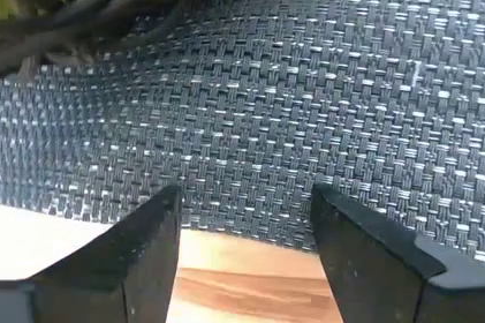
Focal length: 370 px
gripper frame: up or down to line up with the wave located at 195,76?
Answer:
Up.
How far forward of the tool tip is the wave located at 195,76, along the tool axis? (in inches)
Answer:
Approximately 1.0in.
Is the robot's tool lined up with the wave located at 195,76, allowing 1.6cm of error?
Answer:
No
